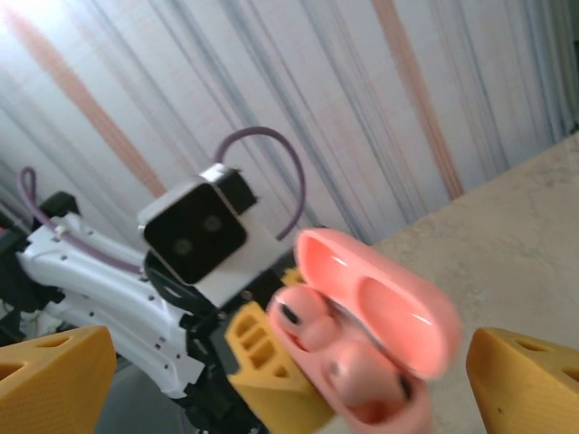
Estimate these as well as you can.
Input: Is the pink earbud at <304, 318> small enough across to fit a 3cm opening?
Output: Yes.
Input: What's the camera's distance to the pink earbud at <304, 318>? Answer in a sentence.
Output: It's roughly 10.4cm from the lens.
Input: Between the coral-pink case at <396, 311> and the pink earbud at <304, 318>, what's the distance? Tell me briefly.
Output: Estimated: 2.8cm.
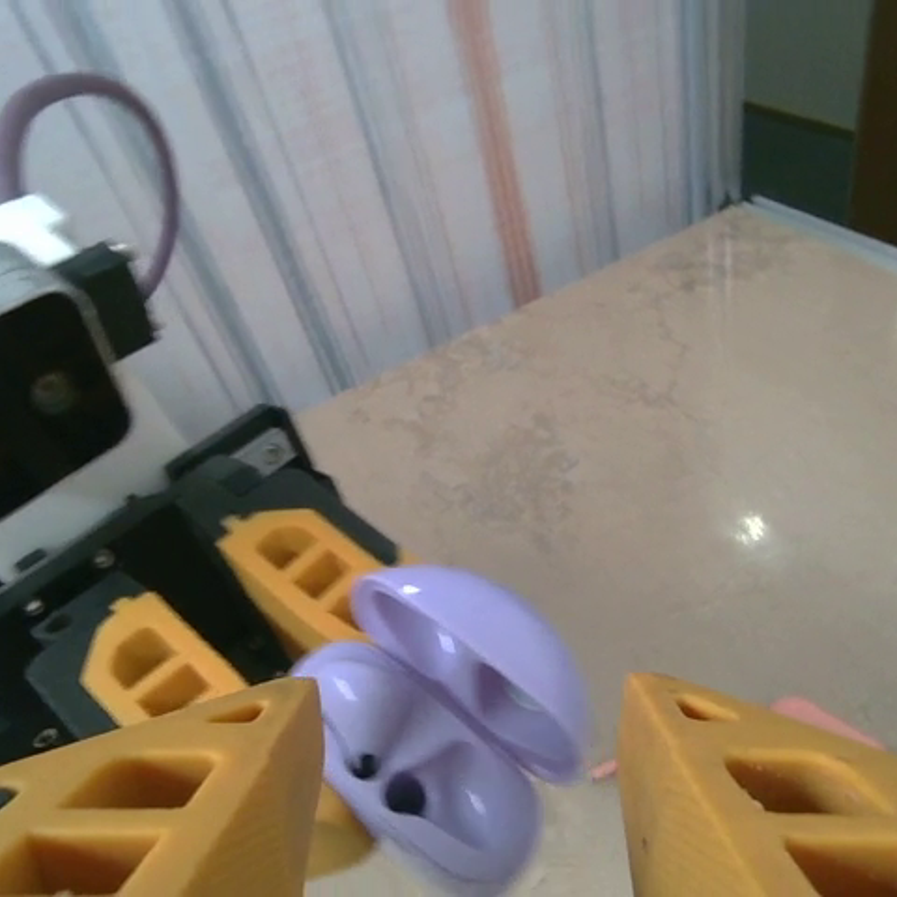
Input: Is the case lid small enough across to fit a 5cm opening?
Output: Yes.
Input: What's the camera's distance to the case lid? Answer in a sentence.
Output: It's roughly 11.6cm from the lens.
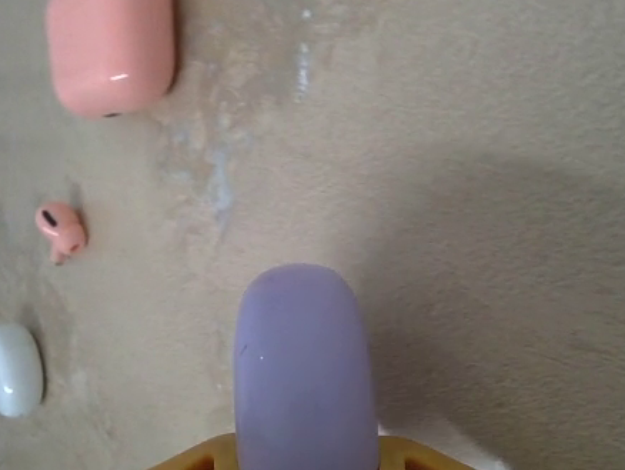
Input: What's the camera's distance to the coral-pink charging case? Answer in a sentence.
Output: It's roughly 15.0cm from the lens.
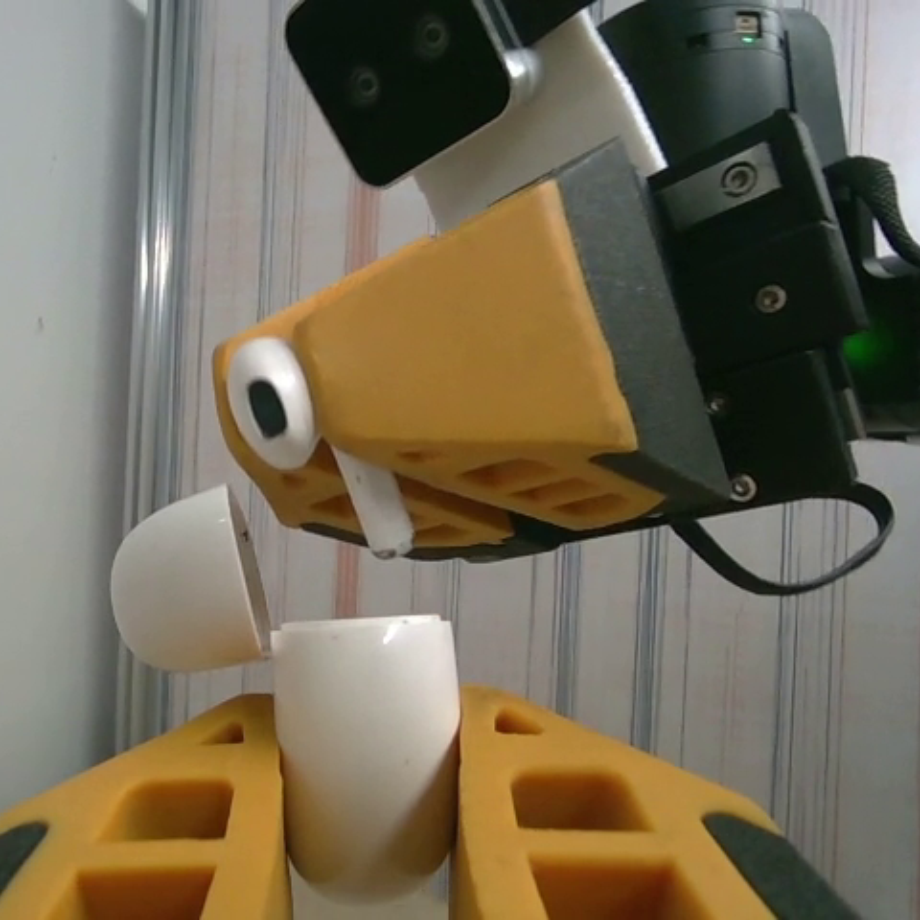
Input: What's the camera's distance to the white earbud at <267, 388>? Answer in a sentence.
Output: It's roughly 8.9cm from the lens.
